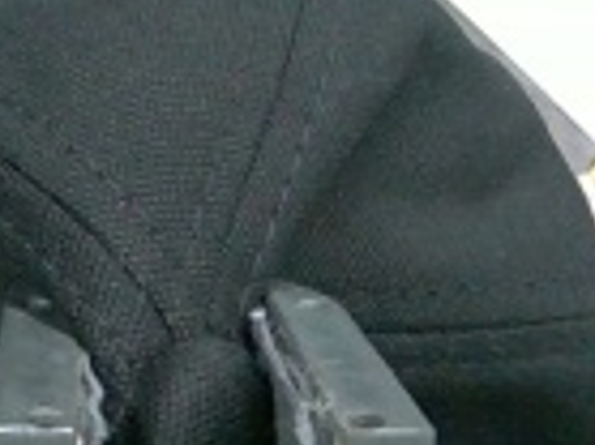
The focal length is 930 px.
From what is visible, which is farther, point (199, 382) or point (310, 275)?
point (310, 275)

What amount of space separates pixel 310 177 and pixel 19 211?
37 millimetres

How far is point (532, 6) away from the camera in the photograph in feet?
5.354

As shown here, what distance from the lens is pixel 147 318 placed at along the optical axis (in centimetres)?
9.7

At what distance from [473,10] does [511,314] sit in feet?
5.410

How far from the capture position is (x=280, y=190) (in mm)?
114

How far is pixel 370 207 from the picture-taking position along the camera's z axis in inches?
5.17

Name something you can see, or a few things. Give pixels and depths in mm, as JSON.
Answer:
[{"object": "black cap", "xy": [126, 143], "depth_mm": 108}]

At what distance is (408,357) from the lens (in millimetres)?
122

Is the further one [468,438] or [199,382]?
[468,438]

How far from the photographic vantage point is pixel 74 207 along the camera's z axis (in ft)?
0.329

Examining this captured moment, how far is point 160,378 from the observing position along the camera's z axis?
9.3 centimetres

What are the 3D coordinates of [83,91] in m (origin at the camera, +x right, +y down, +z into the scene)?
(-0.026, -0.016, 0.112)

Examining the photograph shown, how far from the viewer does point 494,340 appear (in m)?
0.128

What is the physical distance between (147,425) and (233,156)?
0.036 metres

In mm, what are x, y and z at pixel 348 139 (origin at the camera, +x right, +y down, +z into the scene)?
(6, -11, 127)

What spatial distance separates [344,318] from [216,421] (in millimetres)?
17

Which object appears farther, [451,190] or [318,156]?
[451,190]
